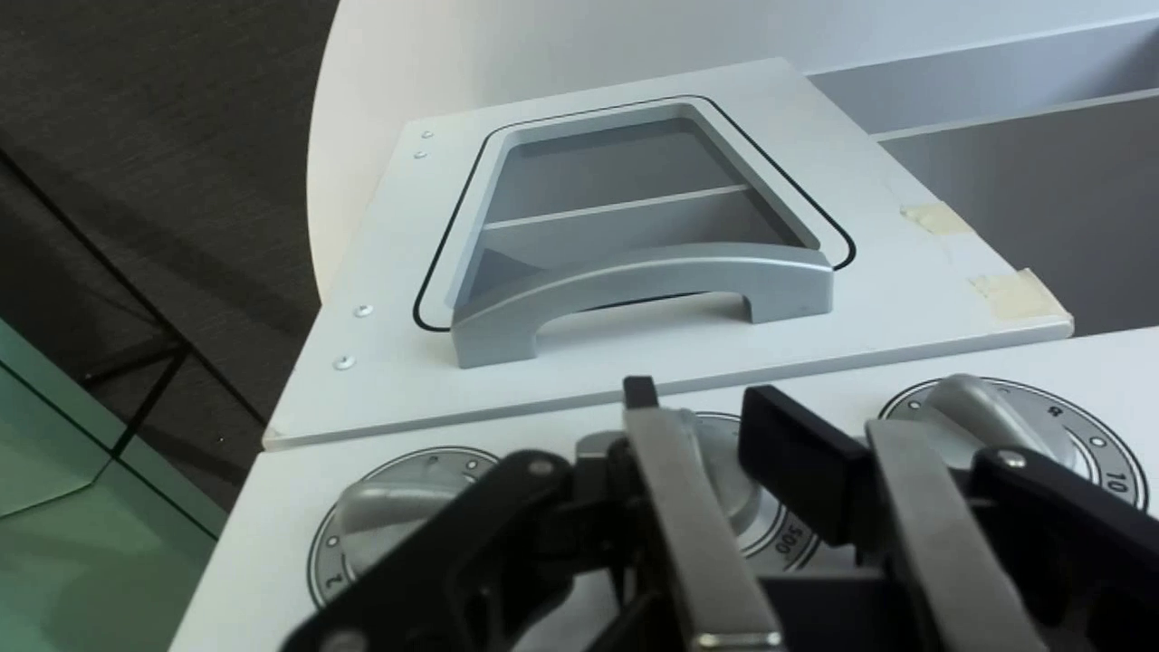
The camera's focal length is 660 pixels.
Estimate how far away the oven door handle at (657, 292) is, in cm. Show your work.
Physical span ≈ 12.0 cm
Opposite edges: (452, 325), (830, 266)
Span in pixels = sqrt((830 - 452)^2 + (325 - 266)^2) = 383 px
Depth = focal length * physical span / span in pixels = 660 * 12.0 / 383 = 20.7 cm
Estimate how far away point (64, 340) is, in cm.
143.1
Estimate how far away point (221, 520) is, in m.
1.361
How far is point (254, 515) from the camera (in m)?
0.184
